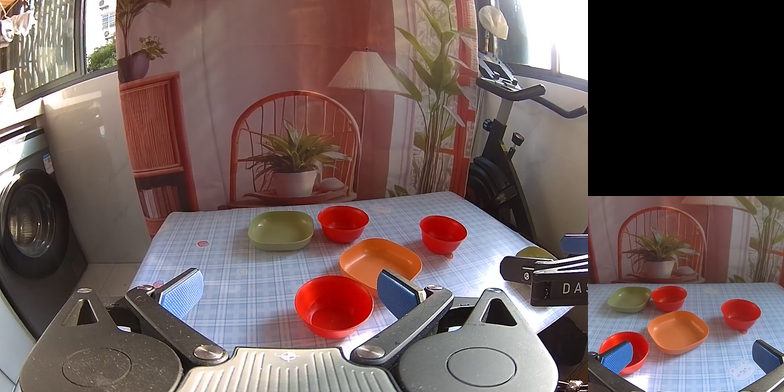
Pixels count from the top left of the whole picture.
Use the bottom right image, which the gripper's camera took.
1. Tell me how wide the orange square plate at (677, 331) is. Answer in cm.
14.1cm
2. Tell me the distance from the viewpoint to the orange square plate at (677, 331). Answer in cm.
50.4cm
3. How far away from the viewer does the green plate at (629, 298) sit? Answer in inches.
25.7in
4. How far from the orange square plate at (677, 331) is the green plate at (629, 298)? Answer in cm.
26.0cm
